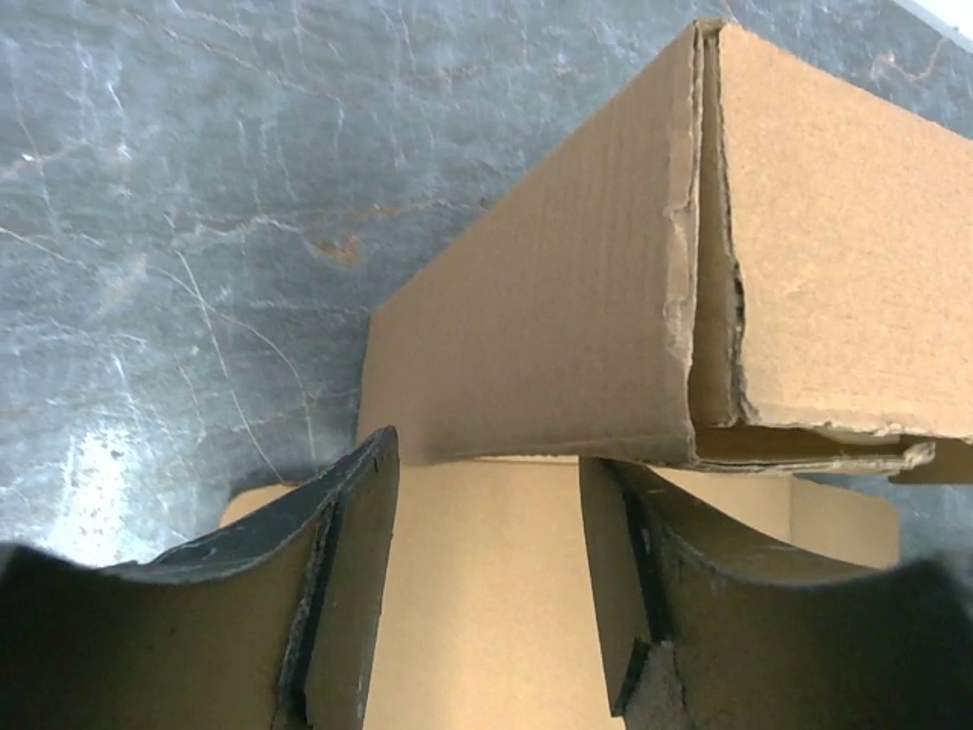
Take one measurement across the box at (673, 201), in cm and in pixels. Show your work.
Actual span ≈ 6.3 cm
Edge pixels: (665, 466), (679, 35)
Apparent span = sqrt((679 - 665)^2 + (466 - 35)^2) = 431 px
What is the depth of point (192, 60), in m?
0.218
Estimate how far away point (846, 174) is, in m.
0.094
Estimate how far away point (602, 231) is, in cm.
9.9
